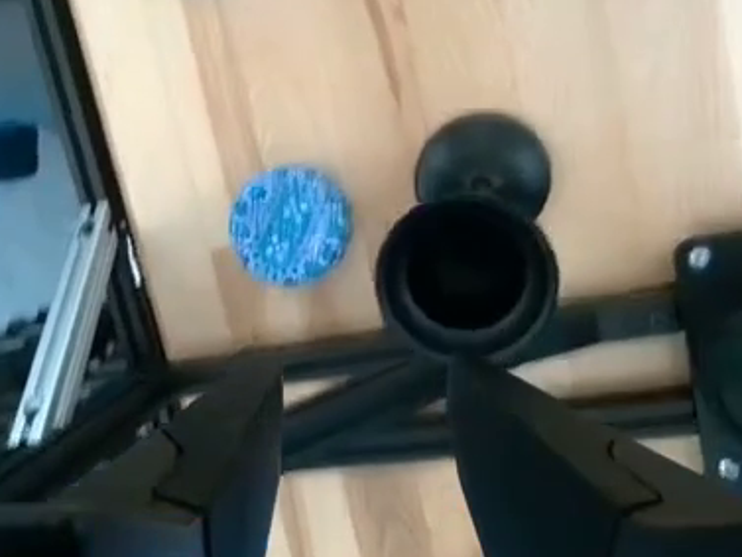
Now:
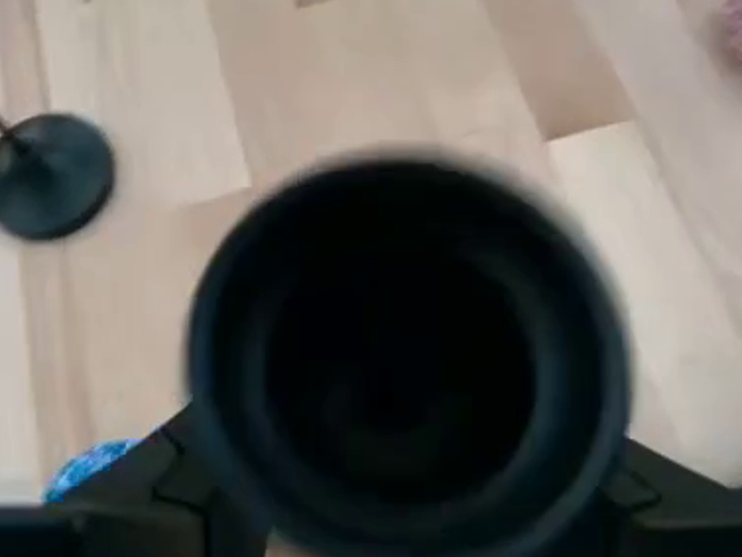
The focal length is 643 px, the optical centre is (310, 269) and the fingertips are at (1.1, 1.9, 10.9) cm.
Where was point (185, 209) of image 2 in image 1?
out of view
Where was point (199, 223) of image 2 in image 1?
out of view
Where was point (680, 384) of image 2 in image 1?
out of view
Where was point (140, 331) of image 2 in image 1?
[288, 69]
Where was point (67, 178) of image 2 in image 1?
out of view
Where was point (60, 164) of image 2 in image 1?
out of view
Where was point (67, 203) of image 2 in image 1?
out of view
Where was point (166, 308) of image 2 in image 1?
[307, 47]
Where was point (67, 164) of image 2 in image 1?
out of view
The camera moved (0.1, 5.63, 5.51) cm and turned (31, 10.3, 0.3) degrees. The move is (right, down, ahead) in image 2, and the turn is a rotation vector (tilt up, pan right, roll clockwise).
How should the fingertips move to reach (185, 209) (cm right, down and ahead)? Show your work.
Match in image 1: out of view, so can't triangulate
Depth by eye ≈ 30.9 cm
Right of the camera = (x − centre x) × depth / focal length = (185 − 310) × 30.9 / 643 = -6.0 cm
Down from the camera = (y − centre y) × depth / focal length = (209 − 269) × 30.9 / 643 = -2.9 cm
Offset = (right, down, depth) − fingertips = (-6.0, -2.9, 30.9) − (1.1, 1.9, 10.9) = (-7.1, -4.8, 20.0) cm
Between the fingers? no
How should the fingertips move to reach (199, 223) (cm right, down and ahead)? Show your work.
Match in image 1: out of view, so can't triangulate
Depth by eye ≈ 30.5 cm
Right of the camera = (x − centre x) × depth / focal length = (199 − 310) × 30.5 / 643 = -5.3 cm
Down from the camera = (y − centre y) × depth / focal length = (223 − 269) × 30.5 / 643 = -2.2 cm
Offset = (right, down, depth) − fingertips = (-5.3, -2.2, 30.5) − (1.1, 1.9, 10.9) = (-6.4, -4.1, 19.6) cm
Between the fingers? no
